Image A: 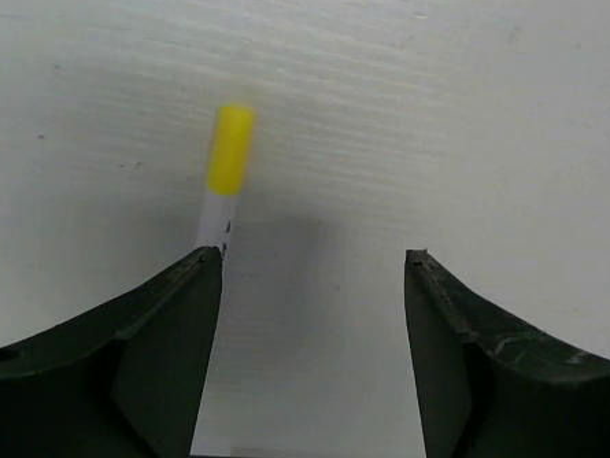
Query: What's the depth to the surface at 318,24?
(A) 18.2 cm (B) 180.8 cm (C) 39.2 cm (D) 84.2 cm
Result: (A)
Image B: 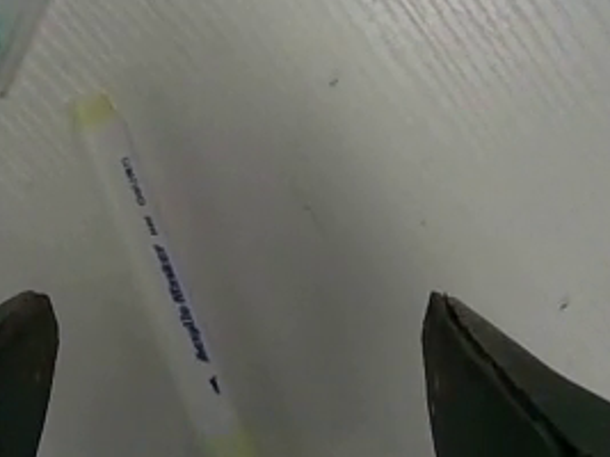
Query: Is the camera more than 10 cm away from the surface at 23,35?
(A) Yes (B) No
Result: (A)
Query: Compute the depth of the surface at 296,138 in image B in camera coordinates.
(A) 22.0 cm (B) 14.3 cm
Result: (A)
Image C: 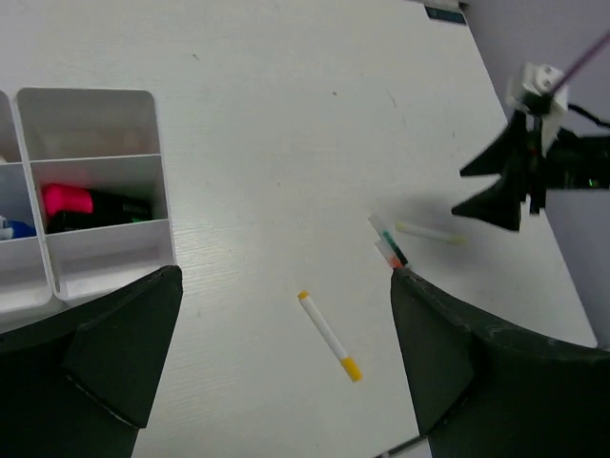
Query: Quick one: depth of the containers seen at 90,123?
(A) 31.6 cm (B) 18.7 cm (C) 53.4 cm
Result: (A)
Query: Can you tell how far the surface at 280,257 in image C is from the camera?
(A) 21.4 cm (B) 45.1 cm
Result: (B)
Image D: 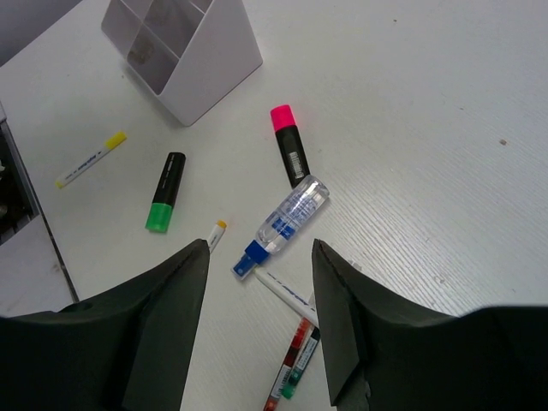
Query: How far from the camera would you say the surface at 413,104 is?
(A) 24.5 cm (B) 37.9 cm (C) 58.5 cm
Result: (B)
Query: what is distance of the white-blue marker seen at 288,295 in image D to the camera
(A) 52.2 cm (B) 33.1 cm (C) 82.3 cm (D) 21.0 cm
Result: (B)
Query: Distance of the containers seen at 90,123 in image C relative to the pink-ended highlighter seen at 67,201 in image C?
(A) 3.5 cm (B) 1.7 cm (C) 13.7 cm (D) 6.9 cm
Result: (D)
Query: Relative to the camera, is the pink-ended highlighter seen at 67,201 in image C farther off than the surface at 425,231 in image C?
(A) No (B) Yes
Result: (A)
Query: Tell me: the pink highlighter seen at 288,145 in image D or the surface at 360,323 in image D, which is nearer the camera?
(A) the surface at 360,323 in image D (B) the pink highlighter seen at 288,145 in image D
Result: (A)
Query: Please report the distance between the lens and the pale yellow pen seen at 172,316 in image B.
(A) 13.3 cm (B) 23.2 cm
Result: (B)
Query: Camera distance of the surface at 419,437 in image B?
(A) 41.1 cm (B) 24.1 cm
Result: (B)
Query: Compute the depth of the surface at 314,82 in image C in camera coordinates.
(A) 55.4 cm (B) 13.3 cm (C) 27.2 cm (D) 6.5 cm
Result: (A)
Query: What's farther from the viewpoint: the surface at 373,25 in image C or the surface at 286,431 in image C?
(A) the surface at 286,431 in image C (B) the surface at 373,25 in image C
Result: (B)
